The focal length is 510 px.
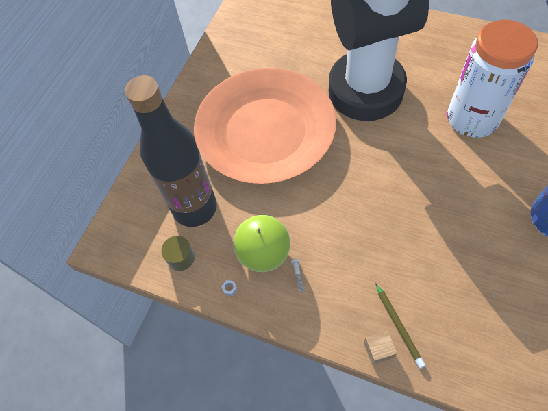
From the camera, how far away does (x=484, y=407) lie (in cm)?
52.6

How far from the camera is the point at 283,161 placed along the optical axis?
677mm

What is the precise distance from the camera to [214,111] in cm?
71.4

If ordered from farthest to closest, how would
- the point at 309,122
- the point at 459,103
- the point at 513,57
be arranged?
1. the point at 309,122
2. the point at 459,103
3. the point at 513,57

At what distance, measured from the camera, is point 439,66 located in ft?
2.437

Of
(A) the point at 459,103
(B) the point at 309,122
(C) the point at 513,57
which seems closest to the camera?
(C) the point at 513,57

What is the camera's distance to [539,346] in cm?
55.1

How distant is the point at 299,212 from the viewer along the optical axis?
64.6cm

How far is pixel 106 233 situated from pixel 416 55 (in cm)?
51.2

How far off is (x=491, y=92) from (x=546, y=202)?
0.467 feet

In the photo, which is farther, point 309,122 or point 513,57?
point 309,122

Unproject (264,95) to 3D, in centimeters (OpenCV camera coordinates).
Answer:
(-1.3, -15.9, 73.2)

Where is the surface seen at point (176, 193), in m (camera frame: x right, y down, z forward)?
(-0.110, -0.014, 0.569)

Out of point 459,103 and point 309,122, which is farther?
point 309,122

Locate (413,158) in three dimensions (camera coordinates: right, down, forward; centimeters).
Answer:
(18.6, -6.2, 67.2)

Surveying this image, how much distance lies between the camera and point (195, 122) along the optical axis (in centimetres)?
69.6

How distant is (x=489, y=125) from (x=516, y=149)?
55 mm

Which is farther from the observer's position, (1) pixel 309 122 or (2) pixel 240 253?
(1) pixel 309 122

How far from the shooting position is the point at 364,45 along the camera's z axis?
59.8 centimetres

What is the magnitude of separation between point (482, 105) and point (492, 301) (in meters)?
0.236

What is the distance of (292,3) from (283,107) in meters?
0.216

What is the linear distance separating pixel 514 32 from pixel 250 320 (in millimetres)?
444

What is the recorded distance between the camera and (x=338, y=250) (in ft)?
2.030
